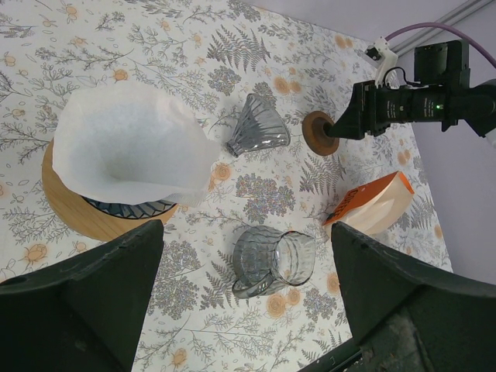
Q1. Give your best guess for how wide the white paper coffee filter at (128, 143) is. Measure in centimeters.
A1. around 10.7cm

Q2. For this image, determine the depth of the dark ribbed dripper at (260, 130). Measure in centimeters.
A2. around 50.7cm

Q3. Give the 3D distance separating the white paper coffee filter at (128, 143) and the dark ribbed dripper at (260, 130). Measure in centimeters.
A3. around 29.0cm

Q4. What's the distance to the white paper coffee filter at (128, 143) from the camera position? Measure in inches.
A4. around 9.8in

